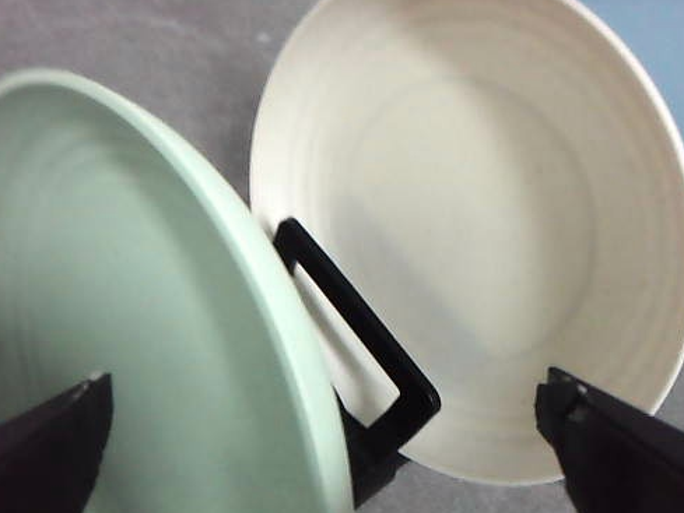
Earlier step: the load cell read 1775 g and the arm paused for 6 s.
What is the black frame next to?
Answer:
Between the pale green dish and the cream dish
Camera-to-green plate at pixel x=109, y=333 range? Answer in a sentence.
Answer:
The distance from the camera to the green plate at pixel x=109, y=333 comes out to 211 millimeters.
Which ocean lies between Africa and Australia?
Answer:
The Indian Ocean
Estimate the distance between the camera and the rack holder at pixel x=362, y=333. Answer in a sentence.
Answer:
The rack holder at pixel x=362, y=333 has a depth from the camera of 277 millimeters.
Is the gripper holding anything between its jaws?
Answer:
The jaws are wide apart, and nothing is clearly gripped between them.
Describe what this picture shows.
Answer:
A pale green round dish and a cream round dish sit on either side of a black frame over a grey surface, with dark gripper fingers at the lower edges.
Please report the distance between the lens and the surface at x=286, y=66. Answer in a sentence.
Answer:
From the lens, the surface at x=286, y=66 is about 289 millimeters away.
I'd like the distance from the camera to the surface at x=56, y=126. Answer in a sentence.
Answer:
The distance between the lens and the surface at x=56, y=126 is 197 millimeters.
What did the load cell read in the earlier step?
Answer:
The load cell read 1775 g.
